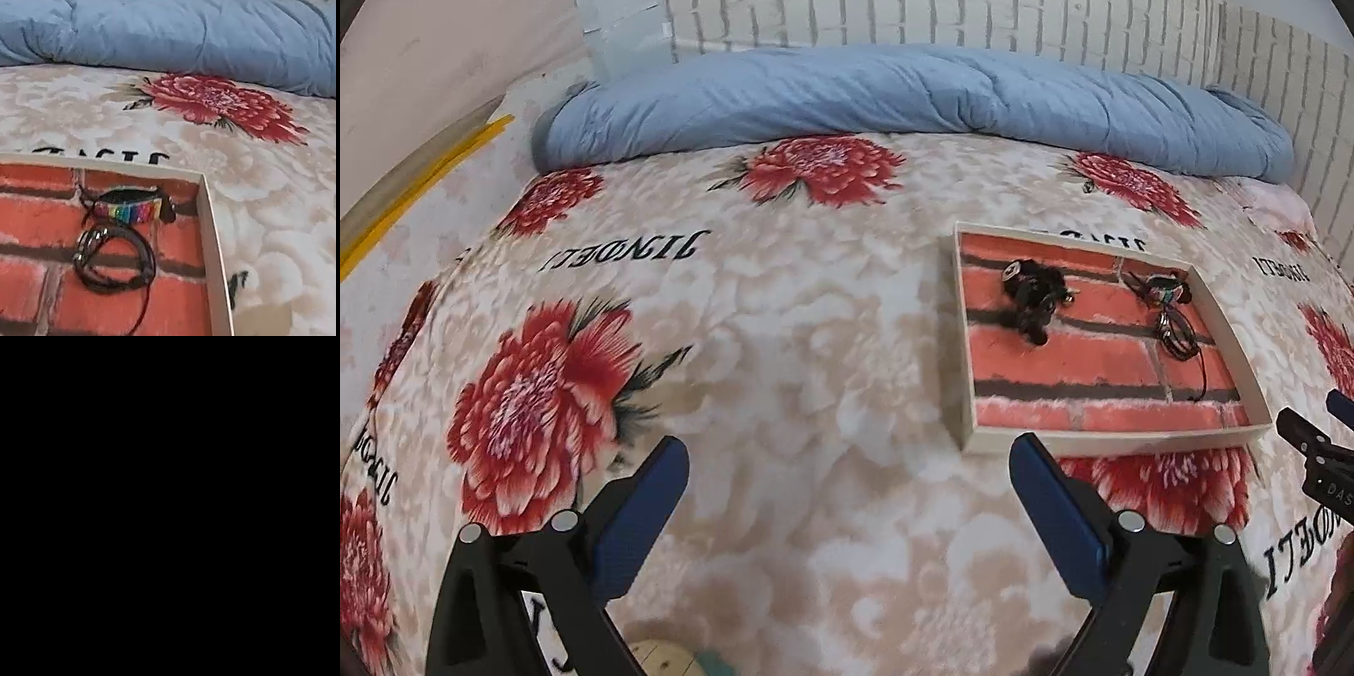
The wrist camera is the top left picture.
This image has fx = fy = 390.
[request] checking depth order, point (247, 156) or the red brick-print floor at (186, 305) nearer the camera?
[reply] the red brick-print floor at (186, 305)
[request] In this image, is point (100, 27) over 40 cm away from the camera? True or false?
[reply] true
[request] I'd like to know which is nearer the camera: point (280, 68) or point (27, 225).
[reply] point (27, 225)
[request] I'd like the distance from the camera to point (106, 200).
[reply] about 32.6 cm
